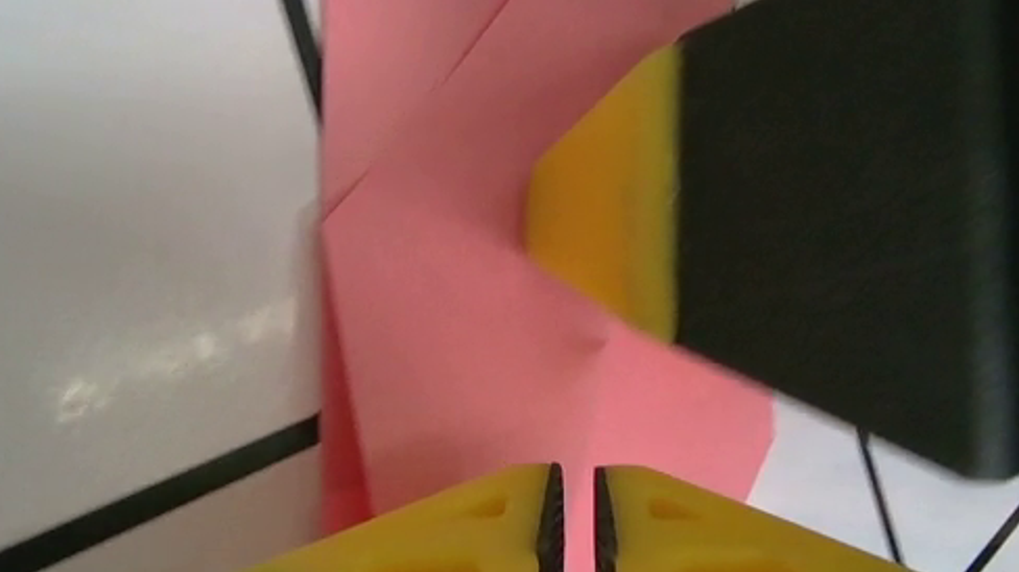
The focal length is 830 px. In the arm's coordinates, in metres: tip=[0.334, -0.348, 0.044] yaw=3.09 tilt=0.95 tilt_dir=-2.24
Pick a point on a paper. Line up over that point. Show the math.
Paper: at (452, 324)
Spot straight below the gripper: (429, 483)
Error right in the image ~ 0.003 m
Error up in the image ~ 0.023 m
Image right, in the arm's axes = (cos(yaw), sin(yaw)) = (cos(3.09), sin(3.09)) = (-0.999, 0.052)
Image up, in the arm's axes = (-sin(yaw), cos(yaw)) = (-0.052, -0.999)
Move = error right * image right + error up * image up = 0.003 * (-0.999, 0.052) + 0.023 * (-0.052, -0.999) = (-0.004, -0.023) m
New position = tip + move = (0.334, -0.348) + (-0.004, -0.023) = (0.330, -0.371) m
Distance to move = sqrt((-0.004)**2 + (-0.023)**2) = 0.023 m
Lined up before moving (within 0.02 m)? 0.023 >= 0.02, so no
